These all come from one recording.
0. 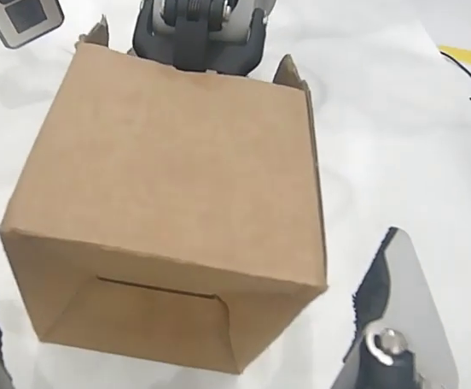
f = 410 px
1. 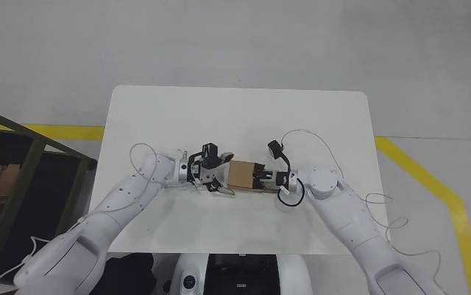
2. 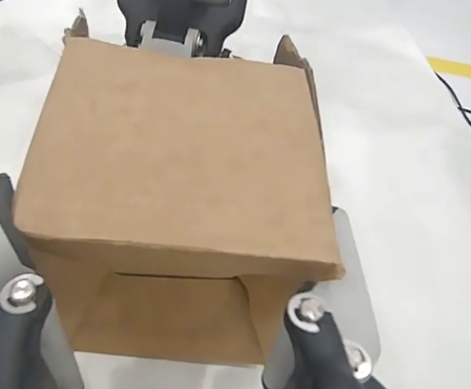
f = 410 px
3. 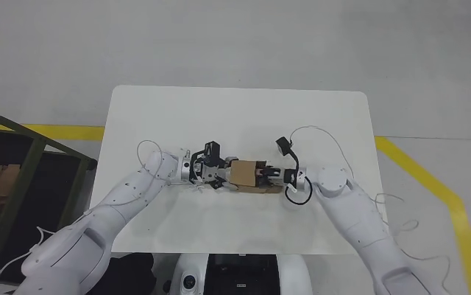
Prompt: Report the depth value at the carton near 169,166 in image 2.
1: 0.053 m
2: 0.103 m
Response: 2

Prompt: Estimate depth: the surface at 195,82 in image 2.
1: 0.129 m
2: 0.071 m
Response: 1

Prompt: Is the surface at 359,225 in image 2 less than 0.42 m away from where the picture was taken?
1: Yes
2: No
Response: 1

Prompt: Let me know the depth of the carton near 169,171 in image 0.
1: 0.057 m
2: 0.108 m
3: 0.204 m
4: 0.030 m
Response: 2

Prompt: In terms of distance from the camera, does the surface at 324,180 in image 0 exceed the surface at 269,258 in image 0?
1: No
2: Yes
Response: 2

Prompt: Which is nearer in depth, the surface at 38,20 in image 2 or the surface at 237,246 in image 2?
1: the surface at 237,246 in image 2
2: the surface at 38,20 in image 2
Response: 1

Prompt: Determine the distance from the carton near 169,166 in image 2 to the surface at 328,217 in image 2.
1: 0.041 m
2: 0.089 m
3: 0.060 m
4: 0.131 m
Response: 1

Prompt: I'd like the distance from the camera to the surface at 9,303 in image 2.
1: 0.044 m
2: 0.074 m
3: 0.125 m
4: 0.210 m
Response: 2

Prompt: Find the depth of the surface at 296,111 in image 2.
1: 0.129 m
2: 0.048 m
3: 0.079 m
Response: 1

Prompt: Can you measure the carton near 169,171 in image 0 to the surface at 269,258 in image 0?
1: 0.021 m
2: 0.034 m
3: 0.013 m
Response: 2

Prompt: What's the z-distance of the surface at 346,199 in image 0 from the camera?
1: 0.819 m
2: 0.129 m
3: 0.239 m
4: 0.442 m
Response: 3

